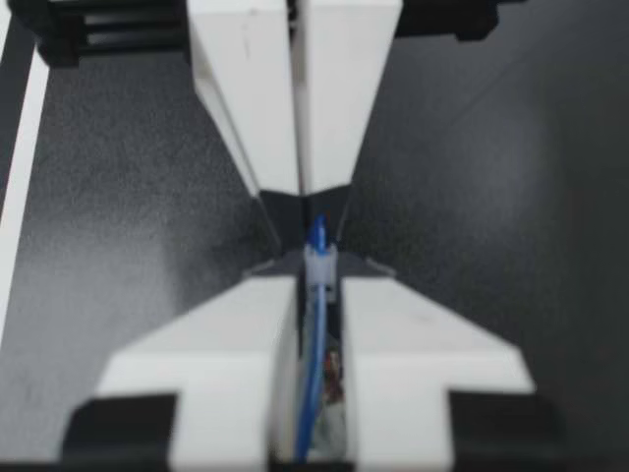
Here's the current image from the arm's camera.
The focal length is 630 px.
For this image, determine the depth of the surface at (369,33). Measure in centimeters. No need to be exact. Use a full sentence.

The range from the camera to the surface at (369,33) is 14 cm.

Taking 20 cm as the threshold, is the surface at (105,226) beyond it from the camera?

yes

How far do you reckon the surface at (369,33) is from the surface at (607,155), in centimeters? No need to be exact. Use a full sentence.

A straight line from the surface at (369,33) to the surface at (607,155) would be 26 cm long.

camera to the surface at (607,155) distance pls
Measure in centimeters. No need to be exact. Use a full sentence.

The camera is separated from the surface at (607,155) by 35 cm.

